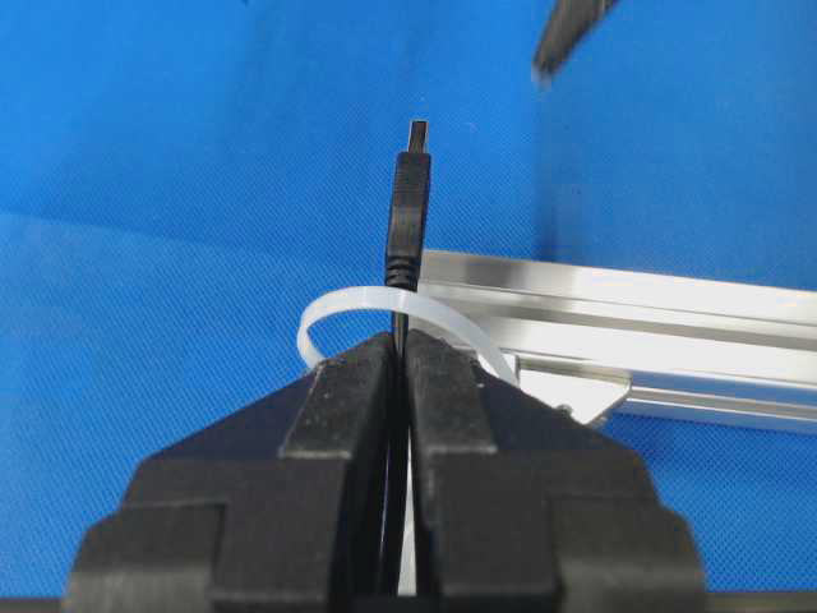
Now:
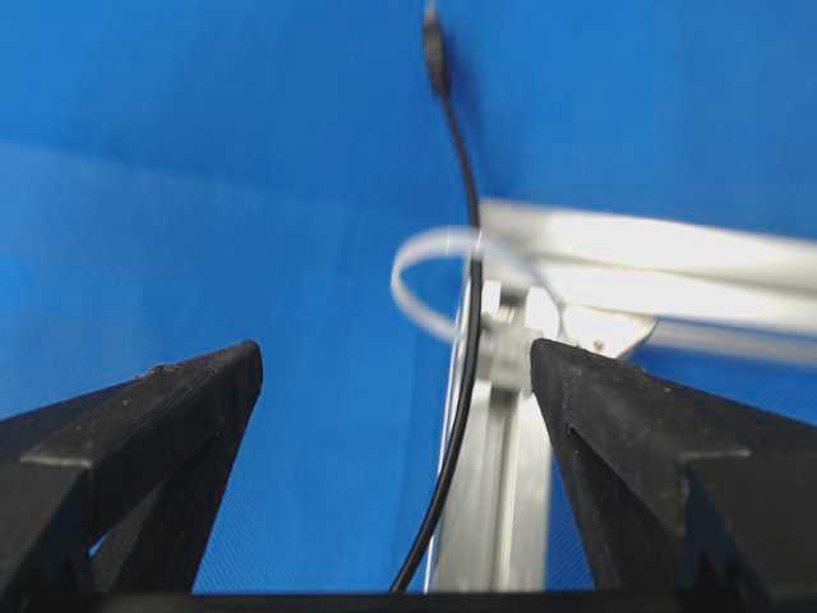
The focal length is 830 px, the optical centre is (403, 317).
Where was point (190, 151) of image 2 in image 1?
[92, 195]
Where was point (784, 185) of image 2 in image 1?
[773, 219]
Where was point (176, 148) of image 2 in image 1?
[76, 192]
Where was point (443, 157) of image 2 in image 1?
[384, 196]
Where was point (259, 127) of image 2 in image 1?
[173, 166]
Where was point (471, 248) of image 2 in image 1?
[393, 300]
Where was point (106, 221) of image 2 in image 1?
out of view
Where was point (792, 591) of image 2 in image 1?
on the gripper
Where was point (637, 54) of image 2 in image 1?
[602, 78]
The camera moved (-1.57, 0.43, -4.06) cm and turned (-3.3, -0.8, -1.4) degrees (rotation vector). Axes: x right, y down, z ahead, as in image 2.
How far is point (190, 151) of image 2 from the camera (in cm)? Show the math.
Match in image 1: (92, 195)
Lens distortion: small
Corrected for the turn = (92, 195) rotated by (3.3, 0.8, 1.4) degrees = (106, 139)
Parallax in x = 106 − 190 = -84 px
Pixels from centre = 106 − 403 = -297 px
Depth = (focal length × move right − pixels from centre × move ahead) ÷ parallax = (830 × (-1.57) − (-297) × (-4.06)) ÷ (-84) = (-1303.1 − 1205.82) ÷ (-84) = -2508.92 ÷ (-84) = 29.9 cm
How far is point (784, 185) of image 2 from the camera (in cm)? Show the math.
Match in image 1: (773, 219)
Lens distortion: small
Corrected for the turn = (773, 219) rotated by (3.3, 0.8, 1.4) degrees = (793, 179)
Parallax in x = 793 − 784 = 9 px, too small to triangulate
Depth ≈ 30.2 cm
